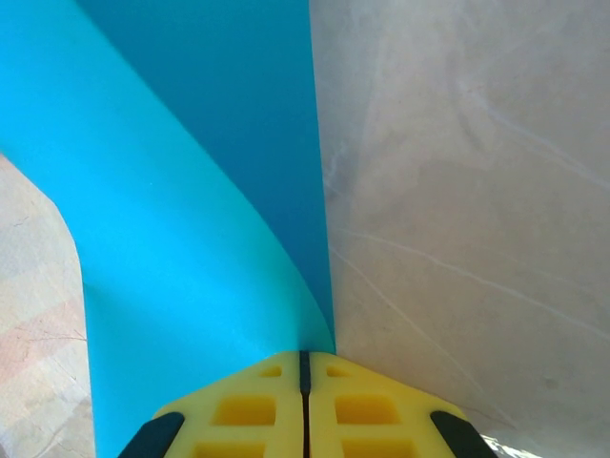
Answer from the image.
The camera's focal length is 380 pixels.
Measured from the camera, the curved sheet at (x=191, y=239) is 9.5cm away.
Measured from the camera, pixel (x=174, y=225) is 9.6cm away.
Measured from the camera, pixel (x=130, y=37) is 8.0cm away.
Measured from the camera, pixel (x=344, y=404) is 7.0cm away.
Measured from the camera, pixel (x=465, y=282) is 6.5cm away.
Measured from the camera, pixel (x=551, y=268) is 5.7cm away.
